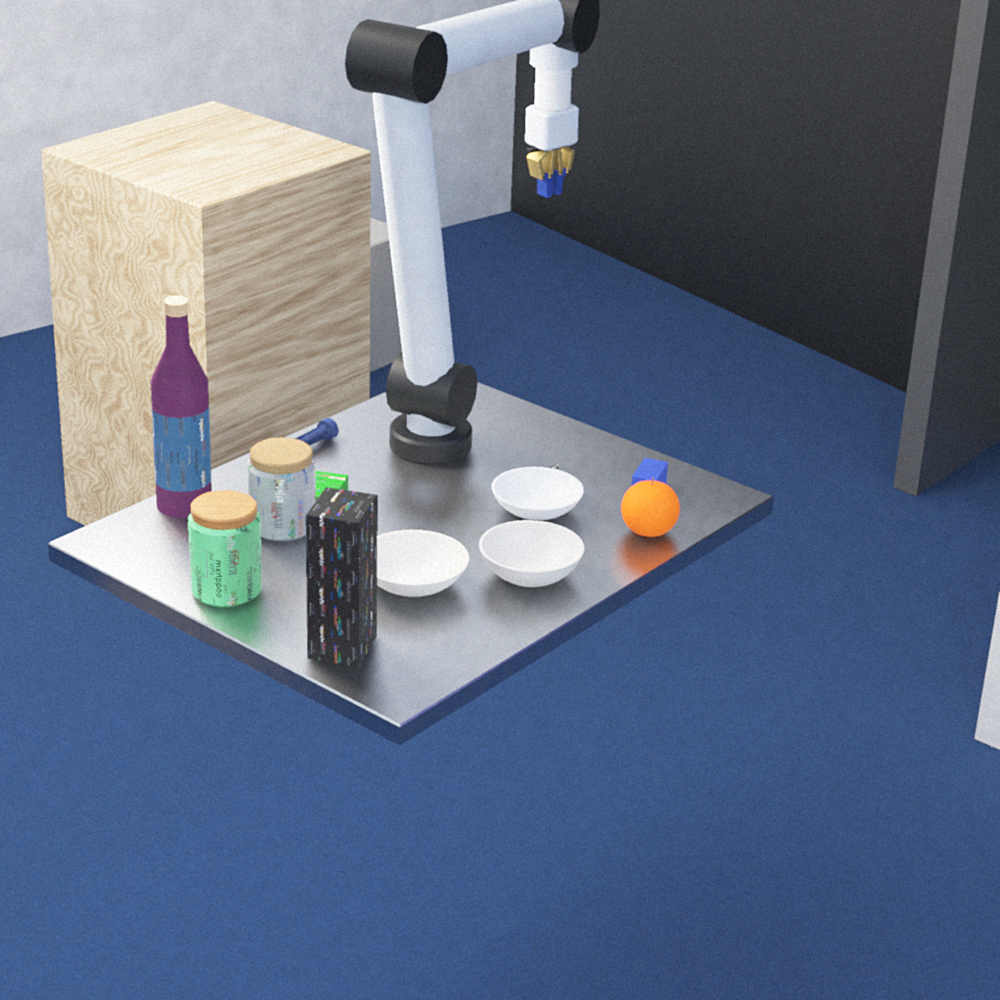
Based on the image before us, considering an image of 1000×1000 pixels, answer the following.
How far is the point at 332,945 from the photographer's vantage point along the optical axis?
3.332 metres

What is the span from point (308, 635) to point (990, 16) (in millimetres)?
2442

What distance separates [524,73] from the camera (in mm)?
6120

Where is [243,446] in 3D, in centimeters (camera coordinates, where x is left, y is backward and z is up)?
(51.8, -421.2, 10.8)

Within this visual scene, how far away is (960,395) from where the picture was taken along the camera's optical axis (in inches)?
188.08

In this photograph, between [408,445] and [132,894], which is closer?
[408,445]

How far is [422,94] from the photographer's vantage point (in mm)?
2646

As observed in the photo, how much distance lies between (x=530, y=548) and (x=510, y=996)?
860mm

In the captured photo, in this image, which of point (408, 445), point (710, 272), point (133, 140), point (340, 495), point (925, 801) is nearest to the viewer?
point (340, 495)

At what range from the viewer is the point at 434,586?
2618 millimetres

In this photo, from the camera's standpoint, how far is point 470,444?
3.014 m

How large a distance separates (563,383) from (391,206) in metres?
2.501

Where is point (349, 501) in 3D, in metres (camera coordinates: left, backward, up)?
(0.177, -2.458, -0.002)

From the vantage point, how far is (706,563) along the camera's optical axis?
446.8cm

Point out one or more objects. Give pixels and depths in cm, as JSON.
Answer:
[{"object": "jar", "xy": [225, 548], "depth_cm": 257.2}]

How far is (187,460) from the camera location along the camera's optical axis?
2.781m

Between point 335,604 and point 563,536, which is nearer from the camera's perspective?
point 335,604

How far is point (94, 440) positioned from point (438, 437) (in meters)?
1.592
